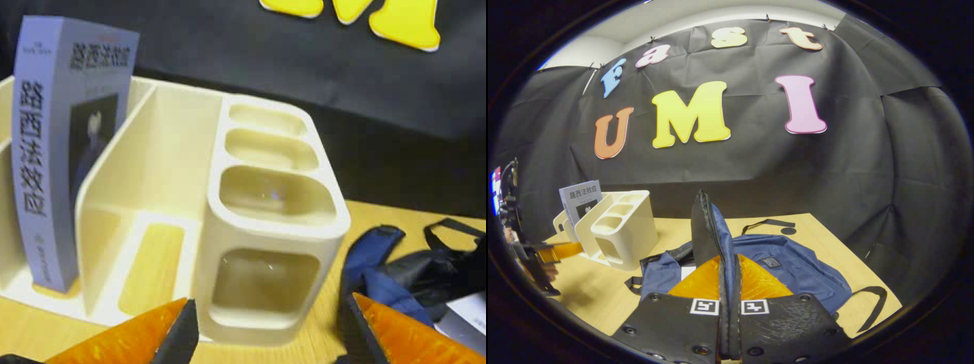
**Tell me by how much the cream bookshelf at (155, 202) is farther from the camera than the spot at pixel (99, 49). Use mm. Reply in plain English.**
Approximately 176 millimetres.

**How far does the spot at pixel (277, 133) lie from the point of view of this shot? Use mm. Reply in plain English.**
309 millimetres.

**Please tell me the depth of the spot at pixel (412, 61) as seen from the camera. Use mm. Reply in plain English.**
Estimated at 520 millimetres.

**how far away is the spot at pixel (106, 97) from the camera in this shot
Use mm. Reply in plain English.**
285 millimetres or so.

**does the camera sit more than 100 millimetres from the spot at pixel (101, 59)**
Yes.

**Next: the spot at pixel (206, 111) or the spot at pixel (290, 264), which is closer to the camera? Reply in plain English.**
The spot at pixel (290, 264), I think.

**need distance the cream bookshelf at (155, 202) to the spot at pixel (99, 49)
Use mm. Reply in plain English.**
233 millimetres

